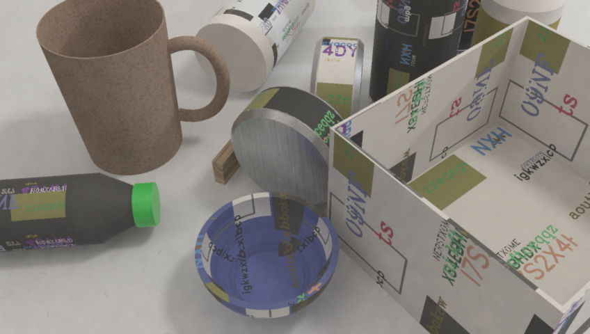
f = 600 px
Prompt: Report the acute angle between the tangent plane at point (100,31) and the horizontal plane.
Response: ~87 deg

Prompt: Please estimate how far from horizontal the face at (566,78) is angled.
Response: ~90 deg

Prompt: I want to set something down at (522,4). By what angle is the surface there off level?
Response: ~55 deg

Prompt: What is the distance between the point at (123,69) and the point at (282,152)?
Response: ~0.117 m

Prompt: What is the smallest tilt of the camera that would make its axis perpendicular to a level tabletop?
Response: ~44 deg

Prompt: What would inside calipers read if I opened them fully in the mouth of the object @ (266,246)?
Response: ~0.079 m

